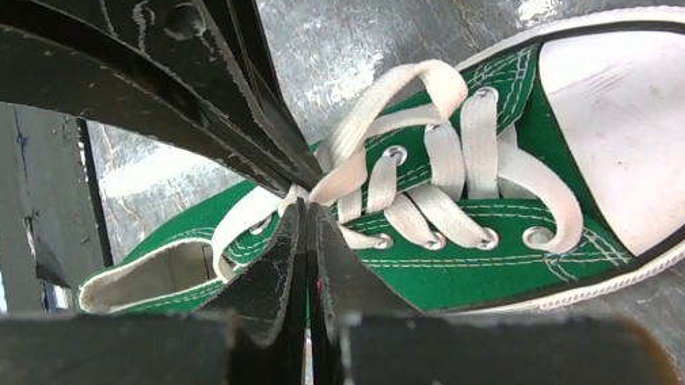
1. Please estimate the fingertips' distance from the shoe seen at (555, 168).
about 78 mm
